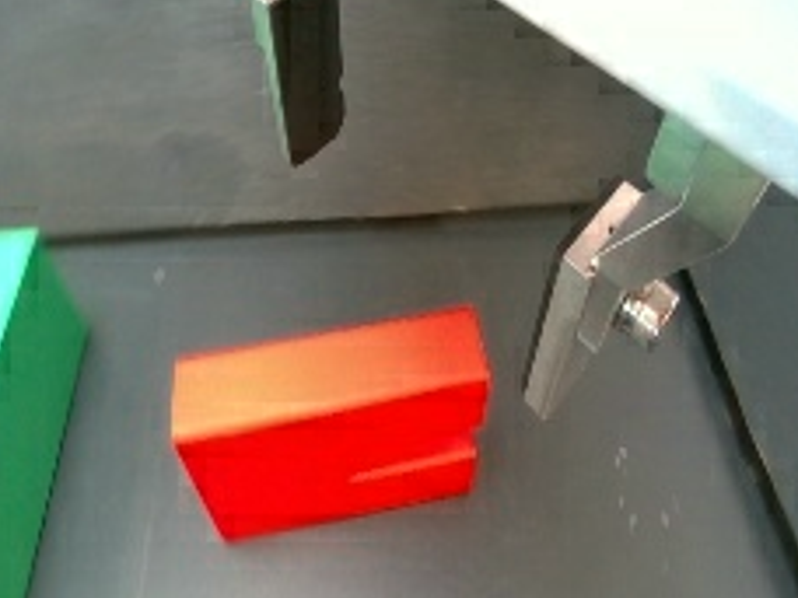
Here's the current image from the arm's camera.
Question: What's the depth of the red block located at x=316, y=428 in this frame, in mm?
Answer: Around 176 millimeters.

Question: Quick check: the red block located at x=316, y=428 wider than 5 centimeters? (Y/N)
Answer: Y

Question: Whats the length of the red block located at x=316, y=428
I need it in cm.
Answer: Roughly 9.9 centimeters.

